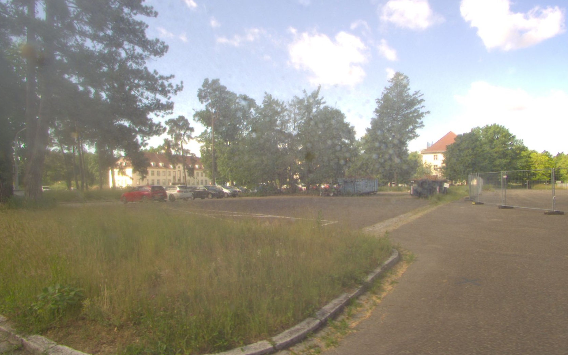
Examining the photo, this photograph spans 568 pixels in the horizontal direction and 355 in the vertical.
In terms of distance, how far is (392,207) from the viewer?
1986cm

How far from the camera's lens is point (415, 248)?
7841 mm

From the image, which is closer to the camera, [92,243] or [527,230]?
[92,243]

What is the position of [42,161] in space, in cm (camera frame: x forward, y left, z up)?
(1775, 1287, 81)

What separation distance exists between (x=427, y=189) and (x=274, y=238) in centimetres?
2619

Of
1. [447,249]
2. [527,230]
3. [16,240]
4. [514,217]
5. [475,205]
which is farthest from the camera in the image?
[475,205]

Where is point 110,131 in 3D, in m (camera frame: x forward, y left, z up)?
(21.55, 11.20, 2.88)

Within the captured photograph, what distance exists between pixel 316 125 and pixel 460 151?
2022 inches

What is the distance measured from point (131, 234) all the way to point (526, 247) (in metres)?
8.90

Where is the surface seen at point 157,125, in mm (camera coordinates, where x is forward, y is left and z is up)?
(18830, 7111, 2830)

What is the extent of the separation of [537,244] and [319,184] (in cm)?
2589

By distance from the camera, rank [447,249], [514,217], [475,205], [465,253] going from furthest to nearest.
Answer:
[475,205]
[514,217]
[447,249]
[465,253]

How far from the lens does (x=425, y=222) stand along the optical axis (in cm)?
1280

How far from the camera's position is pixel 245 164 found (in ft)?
119

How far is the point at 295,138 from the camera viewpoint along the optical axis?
3115 cm

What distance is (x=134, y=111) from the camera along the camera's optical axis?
64.5 ft

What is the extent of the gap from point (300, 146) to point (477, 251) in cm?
2708

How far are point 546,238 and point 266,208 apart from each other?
11763 mm

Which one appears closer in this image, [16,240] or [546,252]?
[16,240]

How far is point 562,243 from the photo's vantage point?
823 cm

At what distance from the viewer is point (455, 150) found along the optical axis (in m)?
70.3

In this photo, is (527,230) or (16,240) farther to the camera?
(527,230)

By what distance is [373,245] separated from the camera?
7009mm
